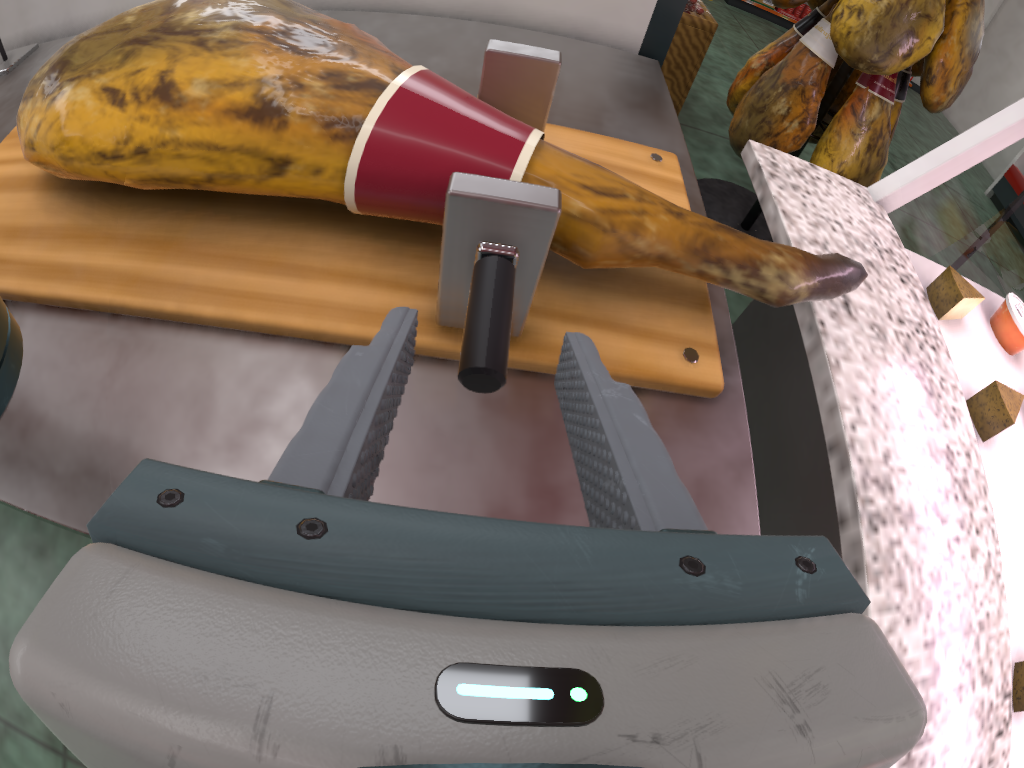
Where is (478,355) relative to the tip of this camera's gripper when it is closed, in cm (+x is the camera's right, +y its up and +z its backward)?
(-0.4, -0.4, 0.4)

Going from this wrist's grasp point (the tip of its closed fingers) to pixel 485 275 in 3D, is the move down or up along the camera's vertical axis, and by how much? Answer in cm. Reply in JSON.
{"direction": "up", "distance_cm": 3.3}

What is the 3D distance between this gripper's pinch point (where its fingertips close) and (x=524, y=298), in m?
0.116

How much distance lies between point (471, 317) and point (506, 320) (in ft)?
0.049

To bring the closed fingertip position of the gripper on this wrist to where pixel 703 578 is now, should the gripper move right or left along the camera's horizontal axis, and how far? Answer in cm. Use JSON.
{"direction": "right", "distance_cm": 4.0}

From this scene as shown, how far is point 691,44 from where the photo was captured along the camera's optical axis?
173.6 centimetres

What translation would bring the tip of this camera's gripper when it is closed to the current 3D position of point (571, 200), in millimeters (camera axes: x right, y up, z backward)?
(48, 105, -113)

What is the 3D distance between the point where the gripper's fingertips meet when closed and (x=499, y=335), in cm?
0.7

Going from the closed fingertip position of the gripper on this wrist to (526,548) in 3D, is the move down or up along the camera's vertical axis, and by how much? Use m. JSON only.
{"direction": "down", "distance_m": 0.039}

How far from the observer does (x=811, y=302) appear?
46.6 cm

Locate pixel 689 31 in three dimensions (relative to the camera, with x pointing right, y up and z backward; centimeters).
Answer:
(72.5, 144.0, -168.4)

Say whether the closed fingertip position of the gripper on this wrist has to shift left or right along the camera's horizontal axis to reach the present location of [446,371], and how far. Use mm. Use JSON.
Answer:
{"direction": "left", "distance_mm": 36}

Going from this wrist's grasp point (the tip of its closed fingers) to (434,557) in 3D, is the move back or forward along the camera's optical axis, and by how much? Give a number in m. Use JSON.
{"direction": "back", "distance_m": 0.138}

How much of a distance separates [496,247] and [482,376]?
67 mm

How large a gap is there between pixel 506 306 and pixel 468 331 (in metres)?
0.021

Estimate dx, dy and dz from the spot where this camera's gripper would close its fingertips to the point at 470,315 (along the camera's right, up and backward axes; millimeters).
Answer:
(-8, 14, -9)

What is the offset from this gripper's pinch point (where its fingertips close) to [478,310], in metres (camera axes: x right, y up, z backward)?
(-0.004, 0.016, -0.008)

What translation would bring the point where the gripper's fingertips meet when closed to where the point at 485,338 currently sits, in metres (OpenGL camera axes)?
(-0.001, 0.004, 0.000)

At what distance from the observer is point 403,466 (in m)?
0.319

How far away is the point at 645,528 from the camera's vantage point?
100 mm
